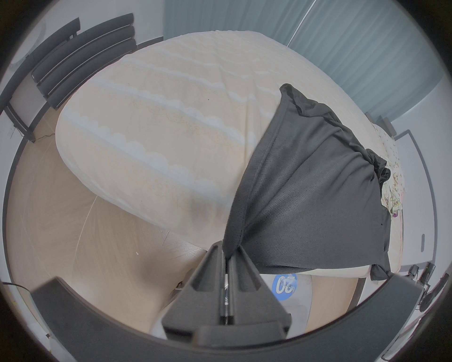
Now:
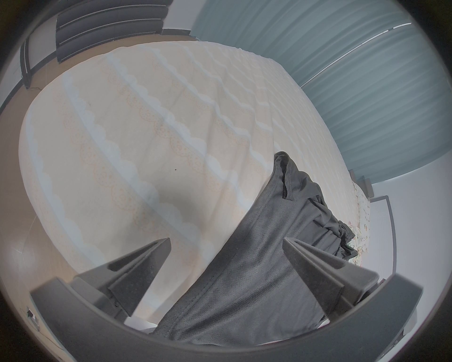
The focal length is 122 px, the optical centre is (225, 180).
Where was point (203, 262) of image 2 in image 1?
[250, 153]
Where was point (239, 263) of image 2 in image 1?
[281, 150]
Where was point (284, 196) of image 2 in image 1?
[300, 114]
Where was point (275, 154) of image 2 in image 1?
[279, 88]
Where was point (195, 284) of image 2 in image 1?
[250, 165]
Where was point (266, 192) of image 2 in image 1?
[281, 108]
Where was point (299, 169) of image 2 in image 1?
[307, 97]
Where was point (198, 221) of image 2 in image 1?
[236, 124]
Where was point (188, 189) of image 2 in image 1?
[222, 107]
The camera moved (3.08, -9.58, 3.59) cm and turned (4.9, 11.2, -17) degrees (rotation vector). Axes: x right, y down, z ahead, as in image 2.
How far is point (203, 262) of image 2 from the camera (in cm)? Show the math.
Match in image 1: (250, 153)
Lens distortion: too large to triangulate
Depth by eye ≈ 10.7 cm
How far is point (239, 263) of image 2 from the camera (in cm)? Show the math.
Match in image 1: (281, 150)
Lens distortion: too large to triangulate
Depth by eye ≈ 11.5 cm
